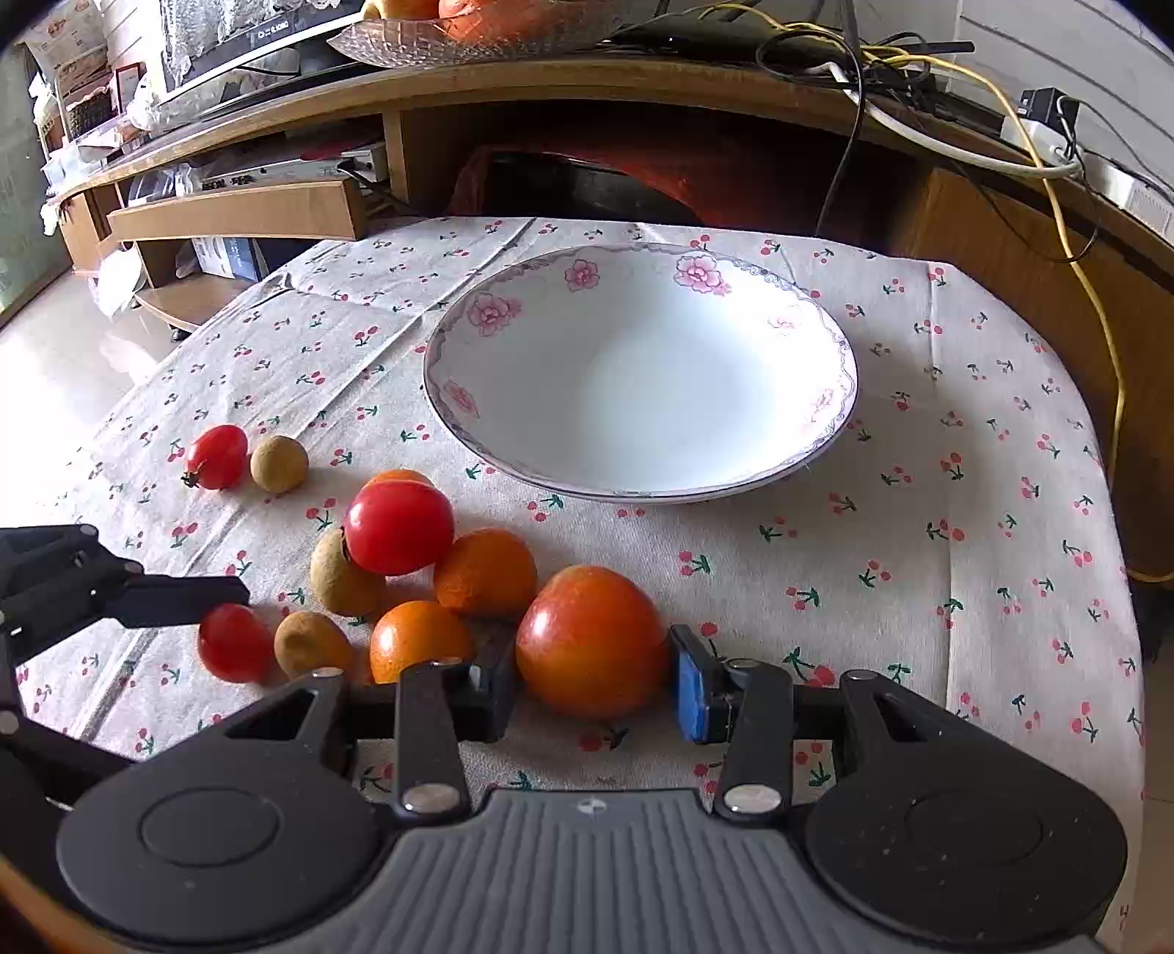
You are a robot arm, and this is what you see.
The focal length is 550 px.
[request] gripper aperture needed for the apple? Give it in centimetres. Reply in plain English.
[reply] About 4.1 cm.
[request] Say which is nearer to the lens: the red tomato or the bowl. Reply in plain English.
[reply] The red tomato is nearer.
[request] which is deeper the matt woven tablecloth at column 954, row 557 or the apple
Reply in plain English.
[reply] The farther one is the matt woven tablecloth.
